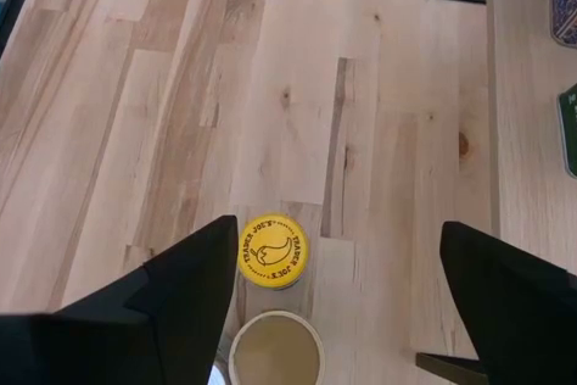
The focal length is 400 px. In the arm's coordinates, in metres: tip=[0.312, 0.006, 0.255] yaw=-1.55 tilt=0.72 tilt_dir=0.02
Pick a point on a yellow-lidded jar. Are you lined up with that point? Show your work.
Yellow-lidded jar: pixel (273, 252)
Spot straight below the gripper: (315, 291)
Offset right in the image ≈ -0.031 m
Offset up in the image ≈ 0.019 m
Image right, in the arm's axes = (cos(yaw), sin(yaw)) = (cos(-1.55), sin(-1.55)) = (0.021, -1.000)
Image up, in the arm's axes = (-sin(yaw), cos(yaw)) = (1.000, 0.021)
Move = offset right × image right + offset up × image up = -0.031 × (0.021, -1.000) + 0.019 × (1.000, 0.021) = (0.018, 0.031) m
Goal = tip + move = (0.312, 0.006) + (0.018, 0.031) = (0.330, 0.037) m
Length of the move = √(0.018² + 0.031²) = 0.036 m
Lined up (within 0.02 m)? 0.036 ≥ 0.02, so no
